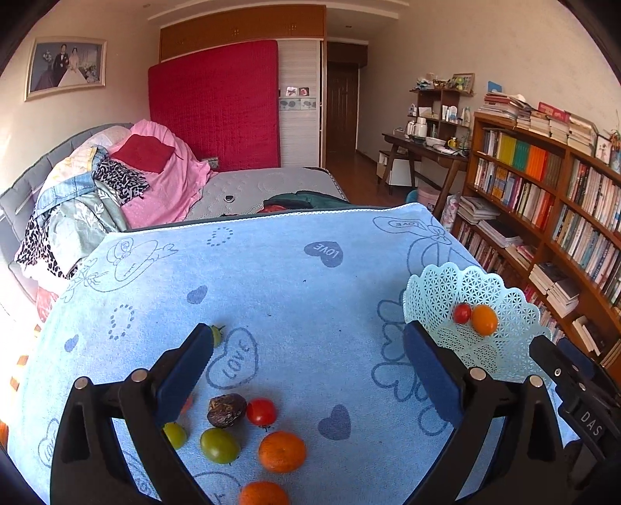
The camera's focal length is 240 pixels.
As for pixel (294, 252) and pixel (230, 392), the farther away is pixel (294, 252).
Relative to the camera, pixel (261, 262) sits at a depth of 38.0cm.
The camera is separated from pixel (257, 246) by 41.8cm.
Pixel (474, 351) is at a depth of 22.0cm.
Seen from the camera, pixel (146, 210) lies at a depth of 98.7cm.
